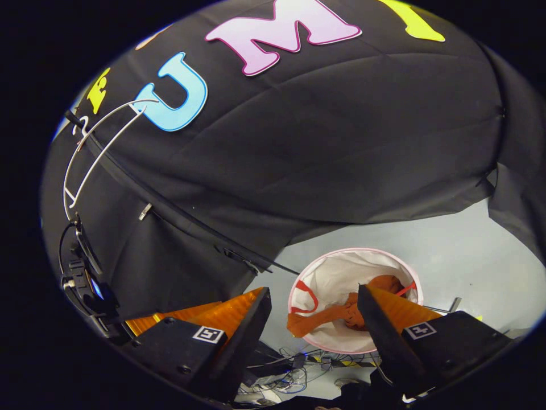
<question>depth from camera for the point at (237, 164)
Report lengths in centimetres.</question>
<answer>63.6 centimeters</answer>
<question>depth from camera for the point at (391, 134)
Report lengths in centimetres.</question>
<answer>42.0 centimeters</answer>
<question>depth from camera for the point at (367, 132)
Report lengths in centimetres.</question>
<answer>44.0 centimeters</answer>
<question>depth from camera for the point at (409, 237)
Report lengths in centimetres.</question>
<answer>77.1 centimeters</answer>
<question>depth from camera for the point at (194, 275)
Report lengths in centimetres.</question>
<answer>105.7 centimeters</answer>
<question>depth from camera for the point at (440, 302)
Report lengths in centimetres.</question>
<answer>46.8 centimeters</answer>
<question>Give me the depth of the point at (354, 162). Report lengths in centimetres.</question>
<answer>54.5 centimeters</answer>
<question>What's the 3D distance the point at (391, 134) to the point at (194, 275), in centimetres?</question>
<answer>133.8 centimeters</answer>
